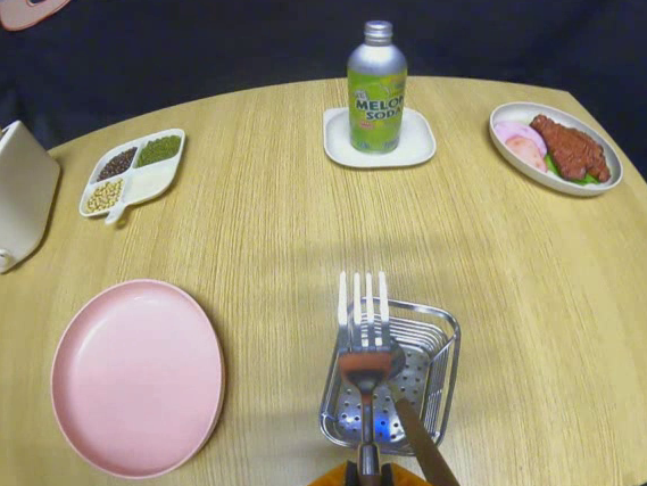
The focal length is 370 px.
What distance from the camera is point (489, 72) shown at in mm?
639

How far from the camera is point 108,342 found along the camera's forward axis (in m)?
0.34

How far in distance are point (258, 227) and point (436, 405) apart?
0.907 feet

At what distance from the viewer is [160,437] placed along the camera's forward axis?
0.27 metres

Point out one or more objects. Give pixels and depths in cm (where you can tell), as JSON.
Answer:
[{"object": "wire cutlery holder", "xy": [436, 348]}, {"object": "round wooden table", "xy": [578, 348], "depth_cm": 27.4}, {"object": "soda bottle", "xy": [376, 88], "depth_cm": 35.6}, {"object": "brown handle", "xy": [429, 453]}, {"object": "pink plate", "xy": [138, 378], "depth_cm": 31.0}, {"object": "fork", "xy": [363, 312]}]

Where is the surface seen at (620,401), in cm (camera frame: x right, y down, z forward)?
(27.5, 15.4, 23.4)

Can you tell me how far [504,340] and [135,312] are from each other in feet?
1.20

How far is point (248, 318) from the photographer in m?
0.34

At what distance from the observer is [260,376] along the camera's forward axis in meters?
0.30

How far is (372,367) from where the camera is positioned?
149 mm

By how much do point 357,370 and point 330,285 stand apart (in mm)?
203

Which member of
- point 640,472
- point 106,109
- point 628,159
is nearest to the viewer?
point 640,472

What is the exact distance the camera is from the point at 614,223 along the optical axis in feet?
1.17

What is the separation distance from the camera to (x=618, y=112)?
24.50 inches

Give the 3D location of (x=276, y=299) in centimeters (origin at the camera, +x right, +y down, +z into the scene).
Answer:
(-4.5, 6.0, 34.9)

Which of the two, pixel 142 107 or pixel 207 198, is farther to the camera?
pixel 142 107

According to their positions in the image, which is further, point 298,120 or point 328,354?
point 298,120

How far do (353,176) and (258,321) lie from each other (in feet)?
0.73
